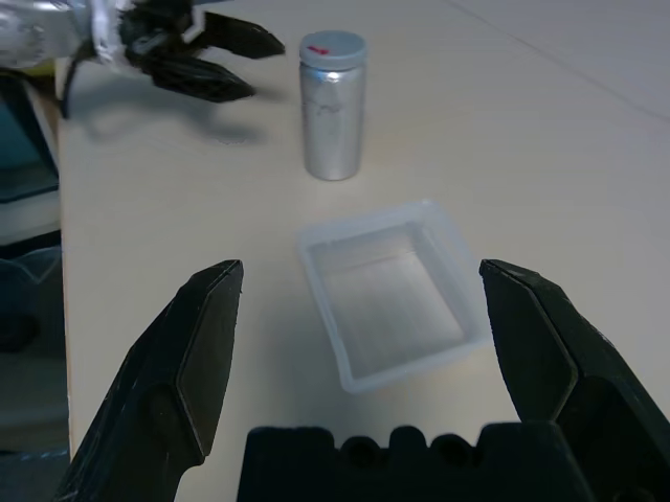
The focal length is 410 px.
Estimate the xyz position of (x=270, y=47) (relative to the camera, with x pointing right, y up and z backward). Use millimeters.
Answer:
(-53, 188, -376)

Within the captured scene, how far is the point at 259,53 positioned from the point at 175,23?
0.251ft

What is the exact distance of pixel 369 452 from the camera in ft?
0.198

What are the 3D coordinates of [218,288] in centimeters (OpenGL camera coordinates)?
(-2.7, -0.9, -10.1)

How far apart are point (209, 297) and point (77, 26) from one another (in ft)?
1.227

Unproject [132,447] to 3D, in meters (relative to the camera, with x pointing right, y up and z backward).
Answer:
(-0.032, -0.032, -0.067)

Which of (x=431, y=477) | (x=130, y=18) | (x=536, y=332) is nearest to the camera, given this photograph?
(x=431, y=477)

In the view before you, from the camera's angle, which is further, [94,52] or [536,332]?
[94,52]

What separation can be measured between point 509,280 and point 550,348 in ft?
0.080

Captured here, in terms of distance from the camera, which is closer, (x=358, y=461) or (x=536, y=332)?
(x=358, y=461)

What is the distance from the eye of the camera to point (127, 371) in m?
0.077

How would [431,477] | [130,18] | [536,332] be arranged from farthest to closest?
[130,18] → [536,332] → [431,477]

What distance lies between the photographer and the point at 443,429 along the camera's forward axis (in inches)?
8.88

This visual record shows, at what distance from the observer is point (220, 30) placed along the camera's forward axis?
375 millimetres

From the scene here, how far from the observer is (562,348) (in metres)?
0.080

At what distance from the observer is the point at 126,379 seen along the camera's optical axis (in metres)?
0.076

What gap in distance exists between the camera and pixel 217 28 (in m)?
0.373

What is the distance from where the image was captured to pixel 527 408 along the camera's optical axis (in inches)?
3.59

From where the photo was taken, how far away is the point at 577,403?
76 mm

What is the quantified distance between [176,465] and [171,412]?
0.50 inches

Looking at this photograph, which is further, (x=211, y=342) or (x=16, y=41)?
(x=16, y=41)

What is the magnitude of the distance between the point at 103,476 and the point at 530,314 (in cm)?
8.9

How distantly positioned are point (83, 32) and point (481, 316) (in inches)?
15.68
